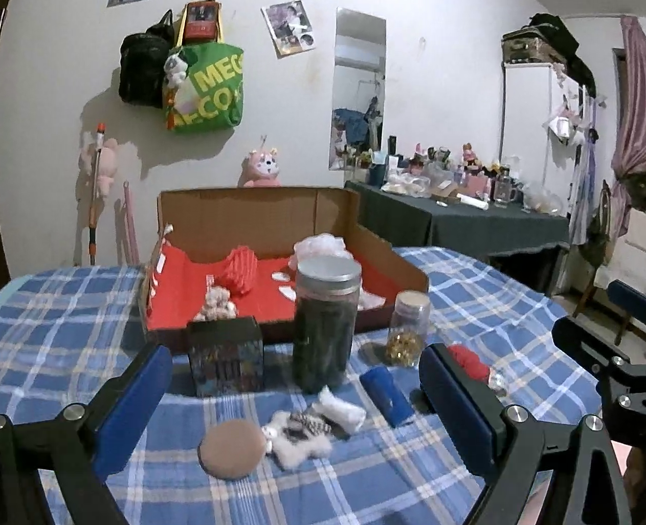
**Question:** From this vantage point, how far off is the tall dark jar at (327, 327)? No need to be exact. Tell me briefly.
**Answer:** Approximately 26 centimetres.

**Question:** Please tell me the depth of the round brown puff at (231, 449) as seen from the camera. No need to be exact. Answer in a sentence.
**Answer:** It's 20 centimetres away.

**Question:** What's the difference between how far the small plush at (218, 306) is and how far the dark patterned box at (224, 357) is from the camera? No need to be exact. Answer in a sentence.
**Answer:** That's about 11 centimetres.

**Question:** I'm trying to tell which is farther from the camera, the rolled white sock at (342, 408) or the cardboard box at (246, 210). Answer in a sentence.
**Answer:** The cardboard box is deeper.

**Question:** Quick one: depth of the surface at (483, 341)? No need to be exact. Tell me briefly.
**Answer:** Close to 38 centimetres.

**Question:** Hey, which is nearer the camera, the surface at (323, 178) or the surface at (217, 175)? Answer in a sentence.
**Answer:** The surface at (217, 175) is in front.

